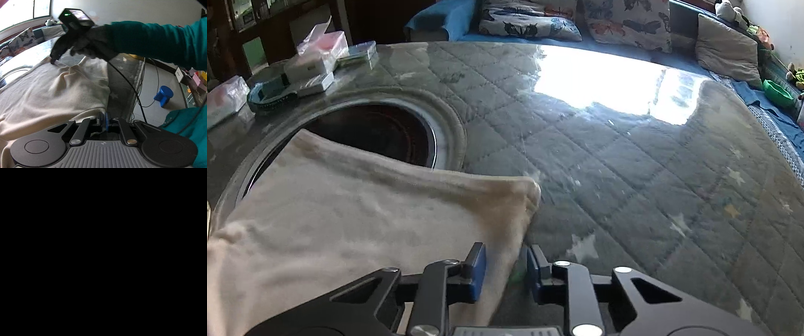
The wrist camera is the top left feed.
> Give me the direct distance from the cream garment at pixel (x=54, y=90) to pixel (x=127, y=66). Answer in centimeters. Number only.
26.6
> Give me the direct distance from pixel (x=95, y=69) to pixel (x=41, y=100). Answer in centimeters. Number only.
18.7
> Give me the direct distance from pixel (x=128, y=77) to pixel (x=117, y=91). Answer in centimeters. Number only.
8.4
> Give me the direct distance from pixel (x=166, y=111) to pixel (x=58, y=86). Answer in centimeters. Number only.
134.8
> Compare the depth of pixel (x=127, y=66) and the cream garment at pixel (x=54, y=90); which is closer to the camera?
cream garment at pixel (x=54, y=90)
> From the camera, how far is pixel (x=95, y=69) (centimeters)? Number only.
30.0
